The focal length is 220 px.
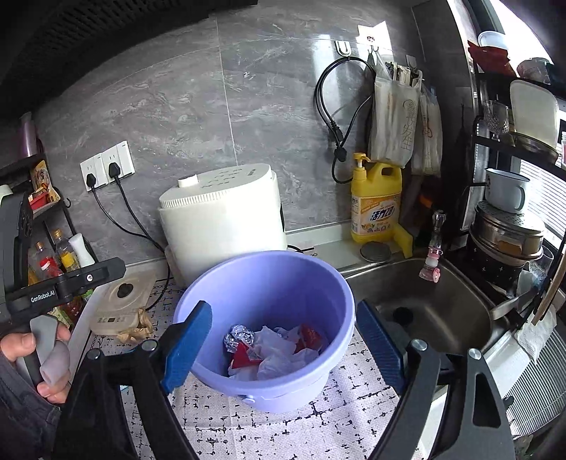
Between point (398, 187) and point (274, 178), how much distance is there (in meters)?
0.34

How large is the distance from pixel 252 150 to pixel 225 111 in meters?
0.11

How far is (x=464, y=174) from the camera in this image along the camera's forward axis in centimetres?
40.1

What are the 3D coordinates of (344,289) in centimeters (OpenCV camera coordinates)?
(6.5, 4.9, 21.9)

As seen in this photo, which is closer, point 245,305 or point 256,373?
point 256,373

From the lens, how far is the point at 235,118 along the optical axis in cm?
42.5

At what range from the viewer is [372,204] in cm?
50.1

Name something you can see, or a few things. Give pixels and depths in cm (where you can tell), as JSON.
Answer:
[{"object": "foil ball", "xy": [239, 338], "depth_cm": 28.7}, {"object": "yellow detergent bottle", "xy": [377, 200], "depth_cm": 49.5}, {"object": "dish rack", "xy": [514, 150]}, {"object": "steel sink", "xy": [435, 311], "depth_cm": 46.8}, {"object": "crumpled brown paper", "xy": [136, 331], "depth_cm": 34.7}, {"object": "purple bucket", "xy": [269, 294], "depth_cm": 31.8}]

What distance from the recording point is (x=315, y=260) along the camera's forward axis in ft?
0.88

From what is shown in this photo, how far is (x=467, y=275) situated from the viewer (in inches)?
15.10

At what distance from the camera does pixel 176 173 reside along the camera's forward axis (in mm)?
457

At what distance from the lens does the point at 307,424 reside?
21.8cm

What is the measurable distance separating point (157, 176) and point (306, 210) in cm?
39.2

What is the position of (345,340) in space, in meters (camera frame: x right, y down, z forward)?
(0.054, 0.083, 0.167)

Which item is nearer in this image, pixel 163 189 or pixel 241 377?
pixel 241 377

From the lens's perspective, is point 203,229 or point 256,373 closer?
point 256,373

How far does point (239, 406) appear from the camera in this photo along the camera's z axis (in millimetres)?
250

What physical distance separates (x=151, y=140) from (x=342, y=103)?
1.533ft
